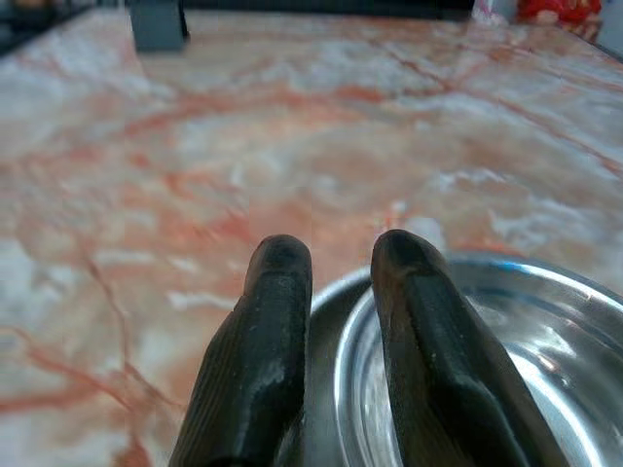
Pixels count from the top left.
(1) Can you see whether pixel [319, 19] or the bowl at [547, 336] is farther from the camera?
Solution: pixel [319, 19]
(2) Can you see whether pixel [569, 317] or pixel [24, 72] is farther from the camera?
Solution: pixel [24, 72]
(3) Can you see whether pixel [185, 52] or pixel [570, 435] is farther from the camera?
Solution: pixel [185, 52]
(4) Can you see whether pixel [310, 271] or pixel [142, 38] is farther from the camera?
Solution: pixel [142, 38]
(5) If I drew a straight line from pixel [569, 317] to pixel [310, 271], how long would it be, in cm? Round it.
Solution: 16
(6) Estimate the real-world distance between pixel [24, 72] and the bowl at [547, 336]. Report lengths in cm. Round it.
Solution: 61
